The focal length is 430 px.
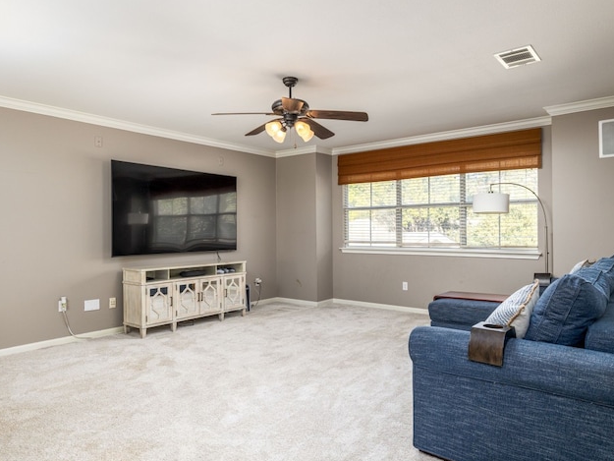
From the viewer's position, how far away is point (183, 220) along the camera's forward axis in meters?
5.37

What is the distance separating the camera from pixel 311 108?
4.36 metres

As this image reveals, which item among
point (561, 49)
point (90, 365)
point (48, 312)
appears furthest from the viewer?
point (48, 312)

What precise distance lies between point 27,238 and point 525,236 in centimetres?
532

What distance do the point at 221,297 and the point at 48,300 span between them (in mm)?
1840

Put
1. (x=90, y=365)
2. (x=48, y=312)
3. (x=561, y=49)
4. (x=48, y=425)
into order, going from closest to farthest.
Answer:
(x=48, y=425) < (x=561, y=49) < (x=90, y=365) < (x=48, y=312)

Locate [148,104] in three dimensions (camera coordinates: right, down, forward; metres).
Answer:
(-1.56, -1.24, 4.23)

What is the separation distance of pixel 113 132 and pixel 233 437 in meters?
3.78

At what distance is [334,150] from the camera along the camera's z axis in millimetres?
6533

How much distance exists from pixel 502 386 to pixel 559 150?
348 centimetres

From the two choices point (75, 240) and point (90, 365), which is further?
point (75, 240)

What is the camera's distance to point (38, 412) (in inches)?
106

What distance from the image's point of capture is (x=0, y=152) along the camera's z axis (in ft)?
13.1

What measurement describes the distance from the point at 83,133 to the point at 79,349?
2.23m

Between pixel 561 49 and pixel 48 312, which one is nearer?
pixel 561 49

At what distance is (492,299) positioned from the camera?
379 centimetres

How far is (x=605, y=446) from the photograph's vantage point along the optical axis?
1647 millimetres

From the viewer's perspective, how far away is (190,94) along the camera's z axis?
393cm

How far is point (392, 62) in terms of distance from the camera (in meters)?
3.21

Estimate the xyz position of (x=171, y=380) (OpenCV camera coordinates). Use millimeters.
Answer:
(-1021, 1131, 3225)

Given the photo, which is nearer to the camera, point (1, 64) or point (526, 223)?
point (1, 64)

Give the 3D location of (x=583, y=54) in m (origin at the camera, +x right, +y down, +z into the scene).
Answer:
(1.98, -1.26, 3.10)

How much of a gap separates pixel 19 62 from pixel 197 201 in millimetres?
2653
